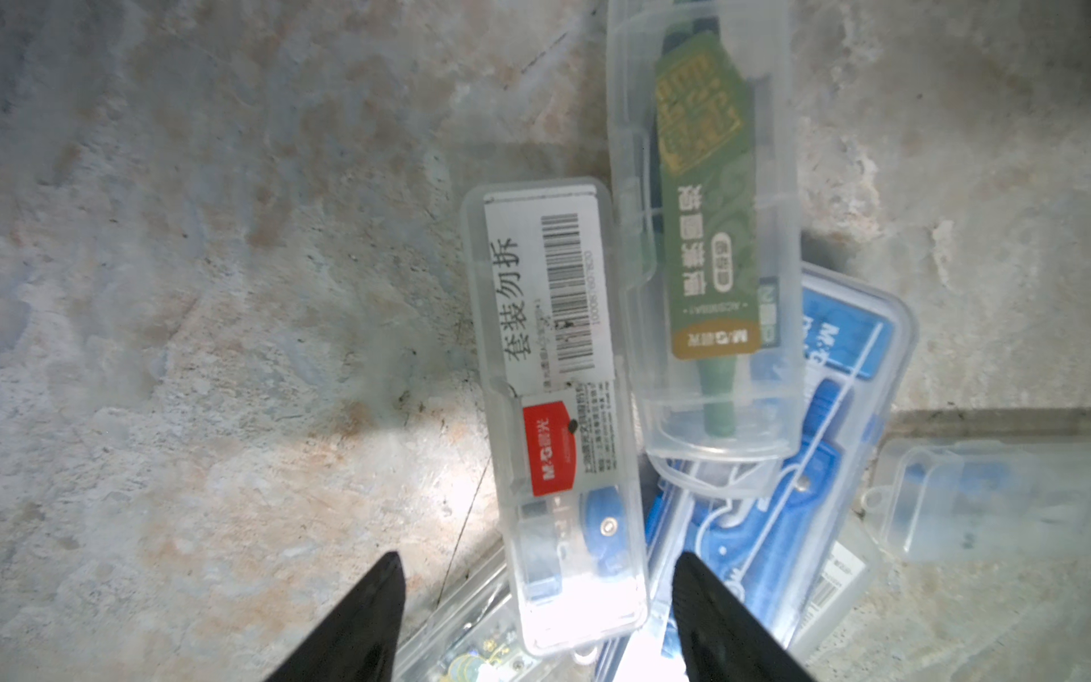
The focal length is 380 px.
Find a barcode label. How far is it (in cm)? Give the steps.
Pixel: (543, 225)
Edges: (495, 295), (606, 285)
Apparent span = √((606 − 495)² + (295 − 285)²) = 111 px
Actual span ≈ 3.1 cm
Distance from the camera = focal length × actual span ÷ apparent span = 380 × 3.1 ÷ 111 = 10.6 cm
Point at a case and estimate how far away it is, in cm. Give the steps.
Pixel: (983, 498)
Edges: (975, 440), (977, 559)
Apparent span = √((977 − 975)² + (559 − 440)²) = 119 px
Actual span ≈ 4.4 cm
Distance from the camera = focal length × actual span ÷ apparent span = 380 × 4.4 ÷ 119 = 14.1 cm
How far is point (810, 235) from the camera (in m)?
0.131
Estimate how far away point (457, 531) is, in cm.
13.9
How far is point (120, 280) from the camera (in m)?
0.111
